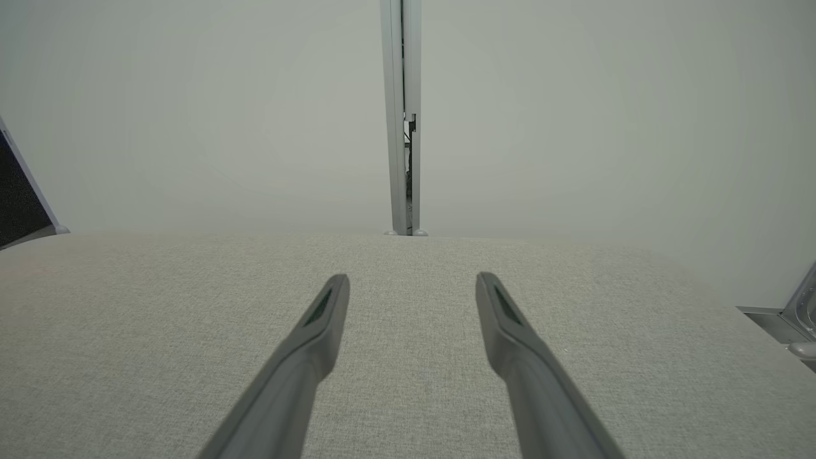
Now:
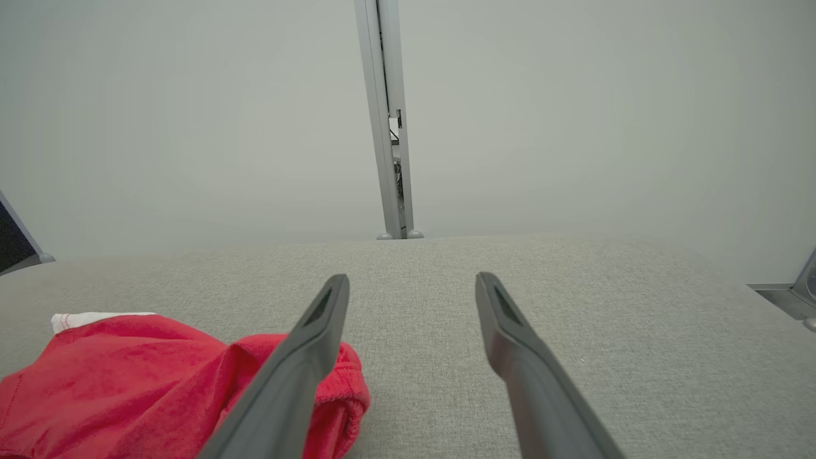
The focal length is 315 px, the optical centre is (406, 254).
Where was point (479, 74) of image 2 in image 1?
[492, 86]
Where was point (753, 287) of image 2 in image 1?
[743, 309]
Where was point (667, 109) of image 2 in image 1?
[669, 132]
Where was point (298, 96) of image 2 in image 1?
[320, 94]
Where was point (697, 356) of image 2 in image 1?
[671, 355]
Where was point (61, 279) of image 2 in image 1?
[85, 248]
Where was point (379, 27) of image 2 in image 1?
[402, 35]
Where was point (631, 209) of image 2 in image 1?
[629, 225]
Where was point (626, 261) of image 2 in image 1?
[616, 269]
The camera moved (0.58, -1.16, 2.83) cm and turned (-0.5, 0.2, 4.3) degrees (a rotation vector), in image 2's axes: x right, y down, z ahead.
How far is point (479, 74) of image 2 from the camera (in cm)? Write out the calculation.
Same point in image 1: (492, 86)
Lens distortion: small
Without the rotation = (492, 86) rotated by (0.5, -0.2, -4.3) degrees = (478, 77)
Parallax in y = 77 − 74 = 3 px, too small to triangulate
Estimated depth ≈ 57.6 cm
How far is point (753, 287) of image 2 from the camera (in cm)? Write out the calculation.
Same point in image 1: (743, 309)
Lens distortion: too large to triangulate
Estimated depth ≈ 73.7 cm
